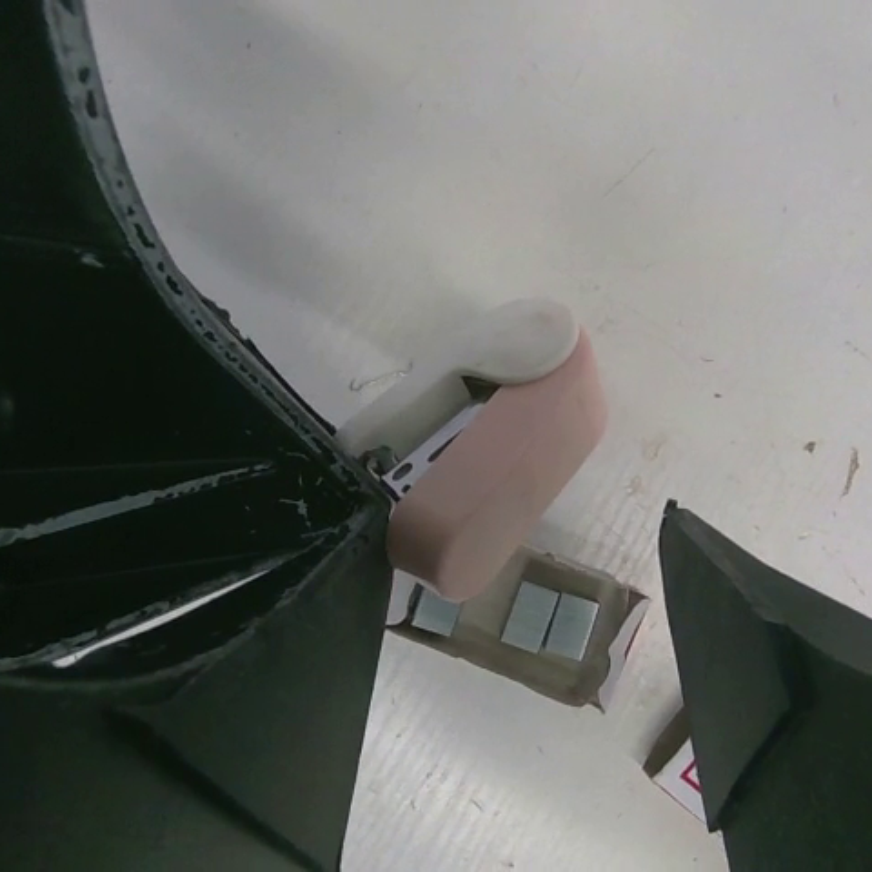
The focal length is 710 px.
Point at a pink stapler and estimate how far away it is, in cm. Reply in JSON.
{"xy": [489, 426], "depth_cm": 14.5}
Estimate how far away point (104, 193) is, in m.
0.08
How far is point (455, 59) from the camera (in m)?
0.23
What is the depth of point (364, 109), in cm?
22.1
